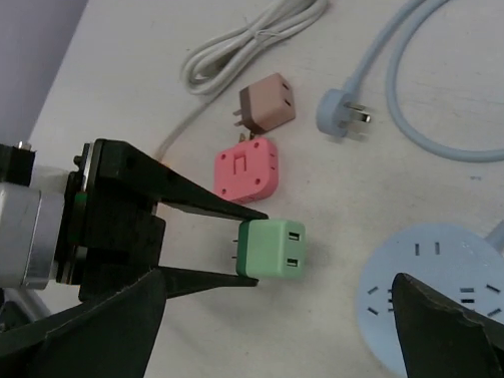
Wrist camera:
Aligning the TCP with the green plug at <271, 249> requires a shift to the left.
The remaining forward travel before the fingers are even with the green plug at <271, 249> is eight centimetres.
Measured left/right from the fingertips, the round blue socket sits ten centimetres to the right.
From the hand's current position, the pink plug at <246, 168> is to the left.
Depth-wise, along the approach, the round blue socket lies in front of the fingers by six centimetres.
